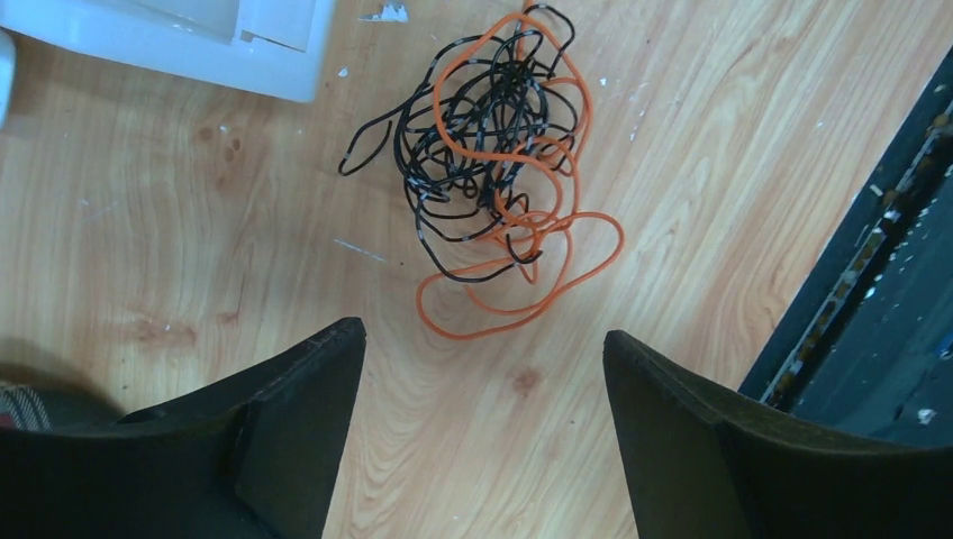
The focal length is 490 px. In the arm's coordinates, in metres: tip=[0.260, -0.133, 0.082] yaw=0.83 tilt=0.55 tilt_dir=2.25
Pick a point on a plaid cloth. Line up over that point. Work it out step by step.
Plaid cloth: at (25, 416)
Where the gripper would land: (469, 263)
Offset right in the picture ≈ -0.179 m
Offset up in the picture ≈ -0.054 m
Picture right, in the arm's axes = (cos(yaw), sin(yaw)) = (cos(0.83), sin(0.83)) = (0.675, 0.738)
Picture up, in the arm's axes = (-sin(yaw), cos(yaw)) = (-0.738, 0.675)
Move = offset right × picture right + offset up × picture up = -0.179 × (0.675, 0.738) + (-0.054) × (-0.738, 0.675) = (-0.081, -0.169) m
Goal = tip + move = (0.260, -0.133) + (-0.081, -0.169) = (0.179, -0.302) m
Length of the move = √((-0.081)² + (-0.169)²) = 0.187 m
Already lined up (within 0.02 m)? 0.187 ≥ 0.02, so no
